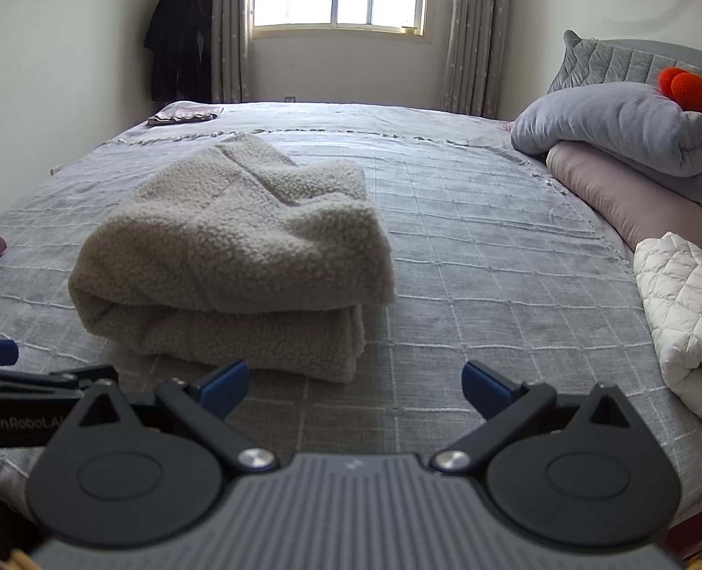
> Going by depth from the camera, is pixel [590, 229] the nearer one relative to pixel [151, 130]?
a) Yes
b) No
a
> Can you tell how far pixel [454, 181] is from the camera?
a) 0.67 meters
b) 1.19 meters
a
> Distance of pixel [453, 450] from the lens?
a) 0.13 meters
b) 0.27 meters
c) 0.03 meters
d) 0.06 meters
d
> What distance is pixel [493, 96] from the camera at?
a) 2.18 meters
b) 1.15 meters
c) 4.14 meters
a
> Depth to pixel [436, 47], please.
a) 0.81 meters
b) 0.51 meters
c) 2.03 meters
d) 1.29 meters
c
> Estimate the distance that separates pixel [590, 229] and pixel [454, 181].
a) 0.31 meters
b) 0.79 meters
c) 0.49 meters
a
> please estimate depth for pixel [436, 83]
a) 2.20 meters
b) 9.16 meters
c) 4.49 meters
a
